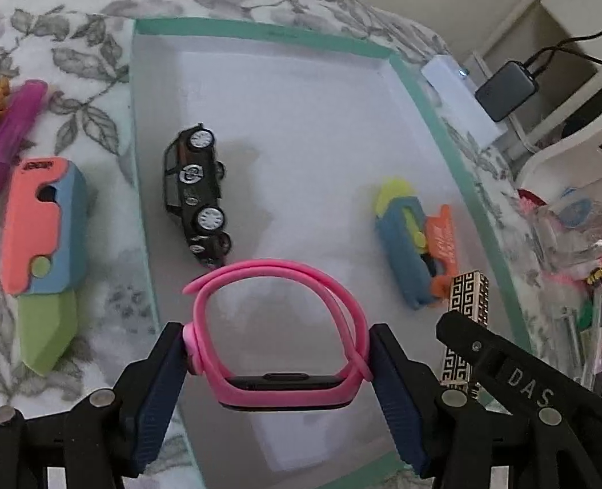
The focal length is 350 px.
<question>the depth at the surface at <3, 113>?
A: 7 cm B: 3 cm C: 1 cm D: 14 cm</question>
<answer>D</answer>
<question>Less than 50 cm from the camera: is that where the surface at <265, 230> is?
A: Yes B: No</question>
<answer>A</answer>
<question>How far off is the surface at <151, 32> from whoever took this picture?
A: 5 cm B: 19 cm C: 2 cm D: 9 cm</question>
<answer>B</answer>
